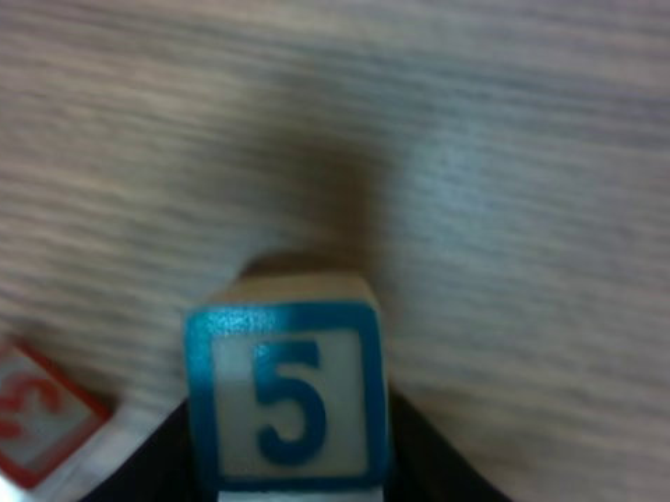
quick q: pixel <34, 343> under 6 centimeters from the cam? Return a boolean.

False

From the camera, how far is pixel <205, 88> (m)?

Approximately 0.095 meters.

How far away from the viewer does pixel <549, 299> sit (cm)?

Estimated at 9.9 centimeters.

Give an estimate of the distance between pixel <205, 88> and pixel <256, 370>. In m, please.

About 0.062 meters apart.

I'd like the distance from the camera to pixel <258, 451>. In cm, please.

That's 6.4 centimeters.

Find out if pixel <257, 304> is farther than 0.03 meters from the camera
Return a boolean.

True

